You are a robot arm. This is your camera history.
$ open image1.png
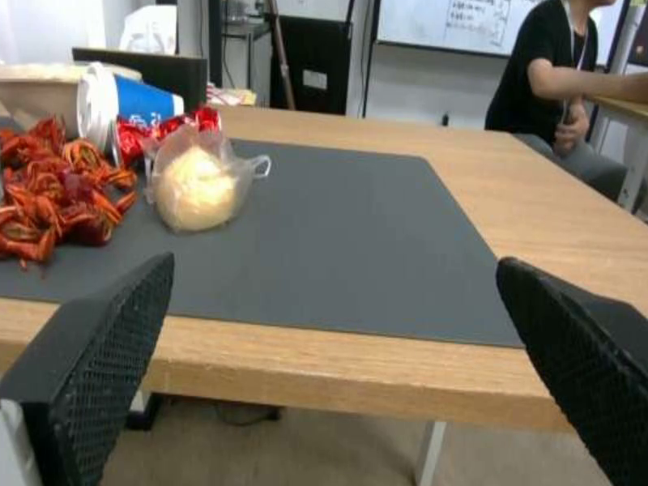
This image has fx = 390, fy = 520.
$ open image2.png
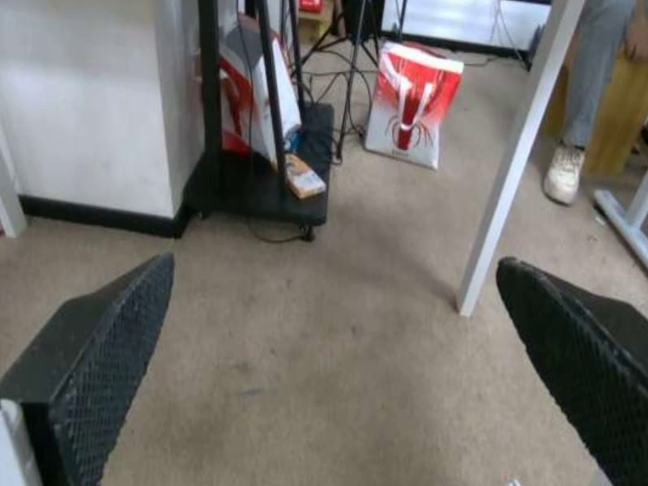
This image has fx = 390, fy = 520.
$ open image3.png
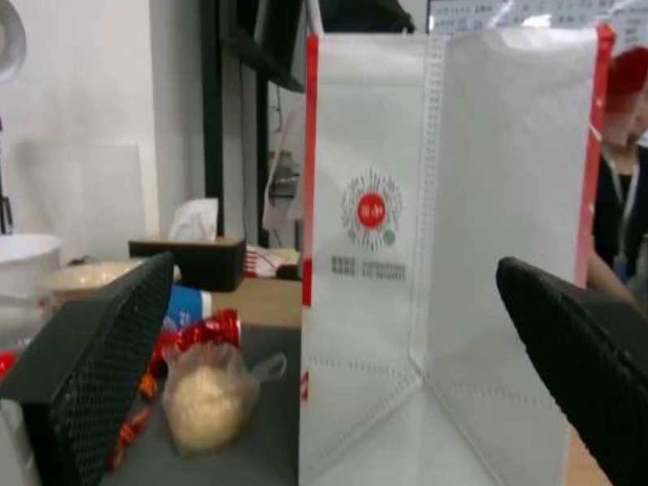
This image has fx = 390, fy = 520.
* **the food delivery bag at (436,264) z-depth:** 0.279 metres
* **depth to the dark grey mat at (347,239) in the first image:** 0.364 metres
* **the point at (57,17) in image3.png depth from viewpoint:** 0.847 metres
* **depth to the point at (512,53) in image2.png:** 2.825 metres
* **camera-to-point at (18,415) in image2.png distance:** 0.058 metres
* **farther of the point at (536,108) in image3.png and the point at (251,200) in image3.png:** the point at (251,200) in image3.png
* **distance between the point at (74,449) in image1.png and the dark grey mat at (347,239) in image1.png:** 0.308 metres
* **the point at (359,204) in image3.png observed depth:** 0.288 metres
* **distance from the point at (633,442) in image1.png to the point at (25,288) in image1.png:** 0.328 metres
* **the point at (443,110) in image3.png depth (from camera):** 0.270 metres
